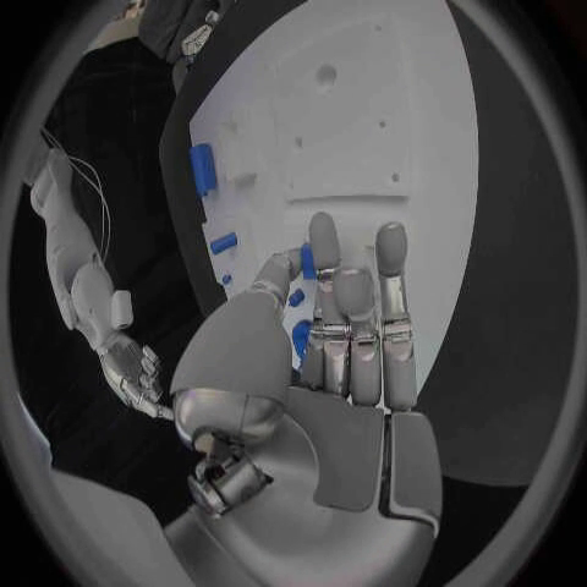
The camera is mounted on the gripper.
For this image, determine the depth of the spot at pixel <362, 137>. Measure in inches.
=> 3.6 inches.
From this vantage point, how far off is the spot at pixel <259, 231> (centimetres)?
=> The camera is 19.4 centimetres from the spot at pixel <259, 231>.
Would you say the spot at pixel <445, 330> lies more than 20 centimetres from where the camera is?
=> no
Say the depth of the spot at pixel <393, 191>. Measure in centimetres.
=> Its depth is about 9.4 centimetres.
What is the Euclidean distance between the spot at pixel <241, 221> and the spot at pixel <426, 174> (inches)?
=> They're about 7.9 inches apart.
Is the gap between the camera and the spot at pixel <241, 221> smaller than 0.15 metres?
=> no
